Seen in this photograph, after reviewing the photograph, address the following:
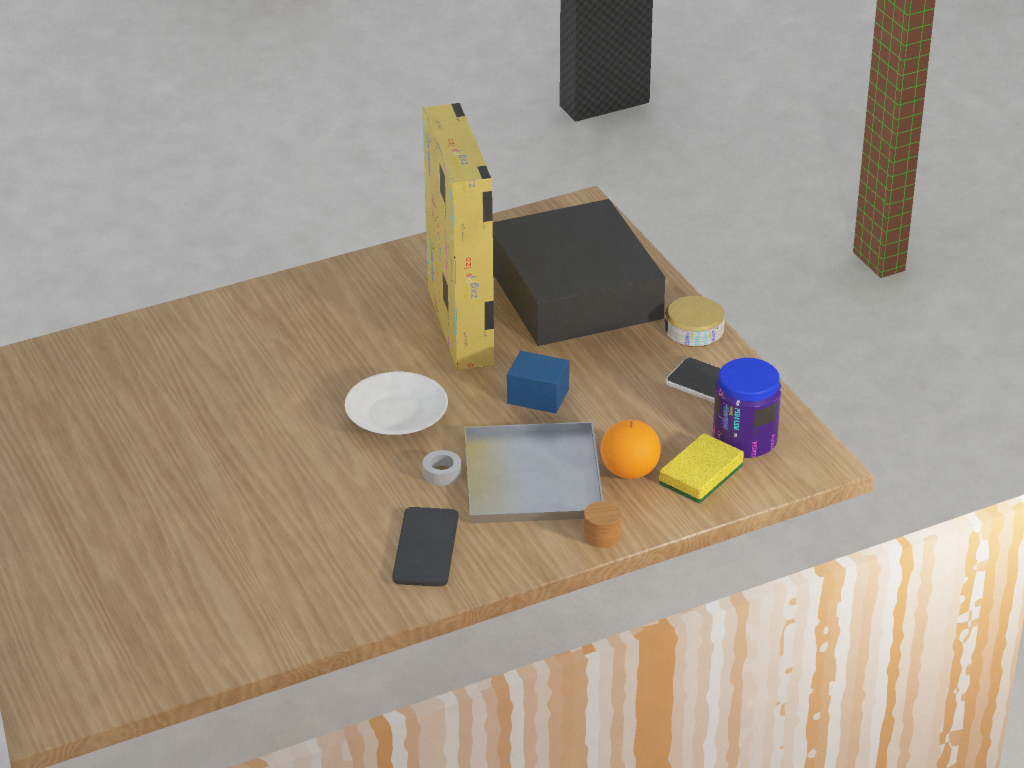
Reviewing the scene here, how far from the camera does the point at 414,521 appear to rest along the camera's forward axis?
3165mm

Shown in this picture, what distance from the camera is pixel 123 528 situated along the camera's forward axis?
3.170 m

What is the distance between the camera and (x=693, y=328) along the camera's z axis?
3.458 metres

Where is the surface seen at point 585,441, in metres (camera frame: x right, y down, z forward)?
(0.099, 0.078, 3.304)

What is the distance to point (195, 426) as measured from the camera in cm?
334.0

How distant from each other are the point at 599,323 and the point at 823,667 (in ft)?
2.551

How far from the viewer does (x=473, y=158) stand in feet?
10.822

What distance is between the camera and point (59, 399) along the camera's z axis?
3390 mm

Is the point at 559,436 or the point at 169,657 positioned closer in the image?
the point at 169,657

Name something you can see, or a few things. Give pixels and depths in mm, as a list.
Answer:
- jar [747,406]: 3219 mm
- block [538,382]: 3334 mm

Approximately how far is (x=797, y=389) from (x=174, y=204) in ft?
4.774

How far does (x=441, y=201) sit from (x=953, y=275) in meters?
1.991

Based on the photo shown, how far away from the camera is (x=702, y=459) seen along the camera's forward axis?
323.6 cm

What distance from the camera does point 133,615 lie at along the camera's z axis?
3.037m

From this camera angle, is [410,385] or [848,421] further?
[848,421]

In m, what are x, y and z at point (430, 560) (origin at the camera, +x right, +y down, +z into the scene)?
(-0.104, 0.224, 3.104)

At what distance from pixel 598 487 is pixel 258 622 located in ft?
1.637
